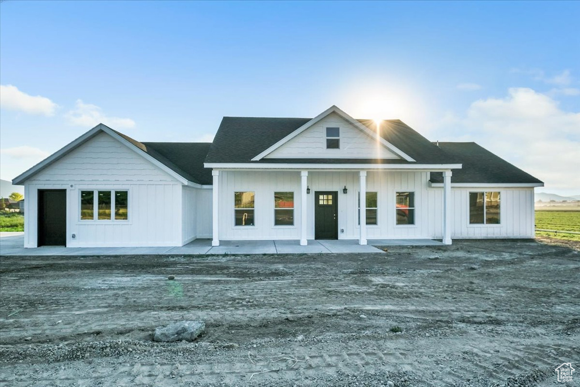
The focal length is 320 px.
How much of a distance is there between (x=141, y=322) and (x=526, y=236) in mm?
18112

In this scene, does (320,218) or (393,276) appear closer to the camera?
(393,276)

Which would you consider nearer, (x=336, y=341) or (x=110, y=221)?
(x=336, y=341)

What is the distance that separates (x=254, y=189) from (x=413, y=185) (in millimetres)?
7842

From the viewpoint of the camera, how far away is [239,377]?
343 cm

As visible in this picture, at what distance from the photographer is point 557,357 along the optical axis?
3934 millimetres

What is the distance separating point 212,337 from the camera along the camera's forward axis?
4504 millimetres

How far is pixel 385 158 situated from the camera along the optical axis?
13.9 m

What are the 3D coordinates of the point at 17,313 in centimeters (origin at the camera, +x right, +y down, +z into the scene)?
(-471, 208, 551)

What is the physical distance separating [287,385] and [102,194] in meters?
12.6

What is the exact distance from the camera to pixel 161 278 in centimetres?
800

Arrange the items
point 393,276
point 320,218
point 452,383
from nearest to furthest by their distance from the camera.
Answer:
1. point 452,383
2. point 393,276
3. point 320,218

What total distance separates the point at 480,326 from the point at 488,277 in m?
3.81

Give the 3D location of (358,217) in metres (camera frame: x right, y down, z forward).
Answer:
(3.33, 1.18, 15.41)

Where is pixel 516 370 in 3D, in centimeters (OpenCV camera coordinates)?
(257, 200, 360)

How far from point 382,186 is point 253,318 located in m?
11.8

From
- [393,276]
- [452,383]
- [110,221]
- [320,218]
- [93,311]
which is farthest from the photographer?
[320,218]

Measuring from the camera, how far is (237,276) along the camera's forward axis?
824 centimetres

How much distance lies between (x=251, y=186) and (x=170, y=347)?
11.3 meters

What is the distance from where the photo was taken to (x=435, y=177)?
53.0ft

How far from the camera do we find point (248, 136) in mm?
16234

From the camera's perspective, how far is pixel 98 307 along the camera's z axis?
579 cm

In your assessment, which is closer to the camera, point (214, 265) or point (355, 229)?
point (214, 265)
